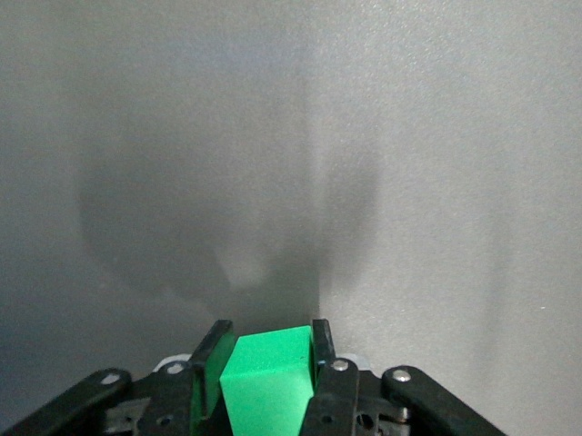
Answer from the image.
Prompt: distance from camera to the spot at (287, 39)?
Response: roughly 15.5 cm

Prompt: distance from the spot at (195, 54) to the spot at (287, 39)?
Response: roughly 4.2 cm

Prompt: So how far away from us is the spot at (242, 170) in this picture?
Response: roughly 16.4 cm

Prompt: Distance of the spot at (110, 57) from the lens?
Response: roughly 15.8 cm

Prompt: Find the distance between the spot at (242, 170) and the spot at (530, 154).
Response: roughly 13.2 cm

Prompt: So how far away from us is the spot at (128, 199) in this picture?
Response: roughly 16.7 cm

